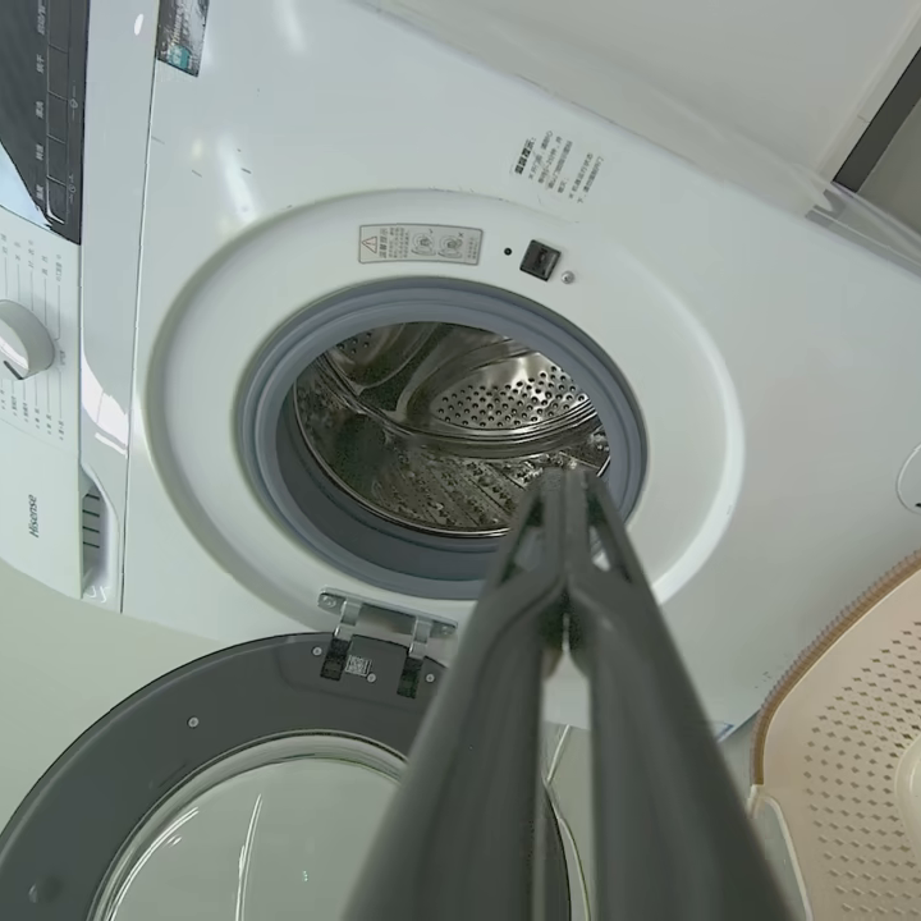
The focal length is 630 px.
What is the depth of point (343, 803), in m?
0.543
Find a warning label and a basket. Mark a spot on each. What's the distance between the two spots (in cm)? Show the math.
Warning label: at (392, 241), depth: about 42.2 cm
Basket: at (858, 784), depth: about 56.7 cm
Offset across the image: about 58.6 cm
Depth offset = 56.7 - 42.2 = 14.5 cm
Straight-line distance = sqrt(offset across the image^2 + depth offset^2) = sqrt(58.6^2 + 14.5^2) = 60.4 cm
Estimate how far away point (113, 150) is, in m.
0.373
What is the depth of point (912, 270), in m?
0.423
